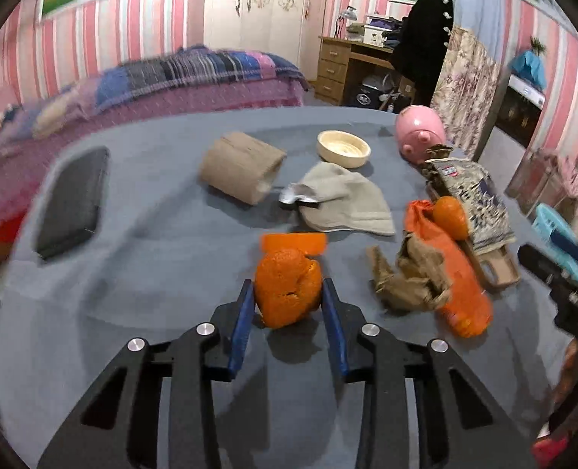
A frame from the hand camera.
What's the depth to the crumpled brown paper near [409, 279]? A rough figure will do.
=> 12 centimetres
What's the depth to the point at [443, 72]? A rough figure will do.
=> 74 centimetres
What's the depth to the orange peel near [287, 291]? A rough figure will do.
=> 11 centimetres
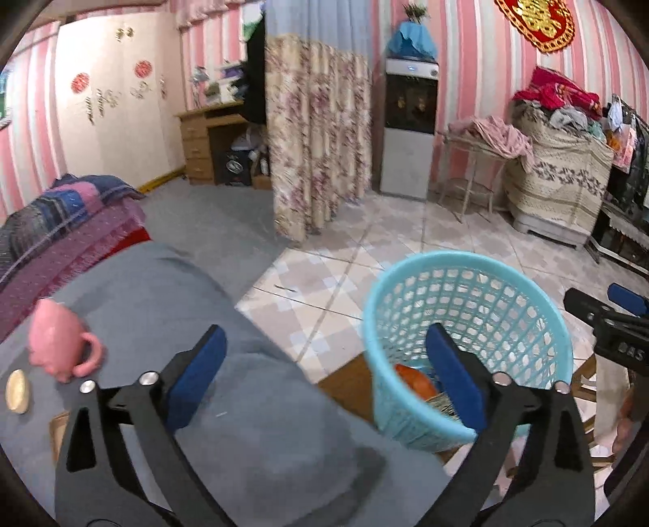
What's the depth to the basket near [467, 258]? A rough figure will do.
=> 30 centimetres
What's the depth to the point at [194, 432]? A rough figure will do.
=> 13 centimetres
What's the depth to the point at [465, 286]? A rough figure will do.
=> 32 centimetres
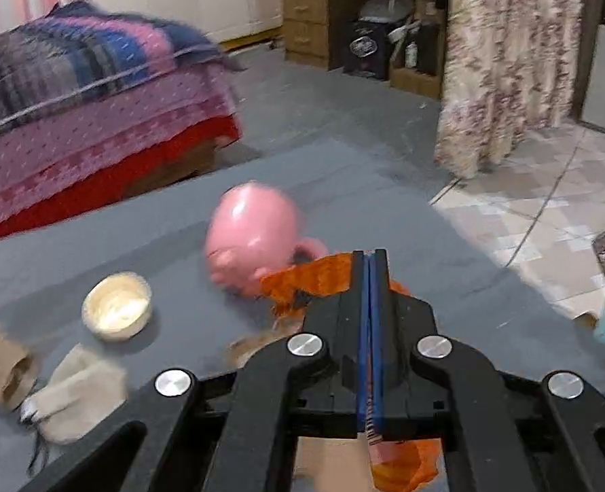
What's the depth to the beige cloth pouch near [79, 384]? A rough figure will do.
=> 27 centimetres
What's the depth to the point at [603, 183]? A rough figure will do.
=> 122 centimetres
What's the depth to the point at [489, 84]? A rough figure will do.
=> 103 centimetres
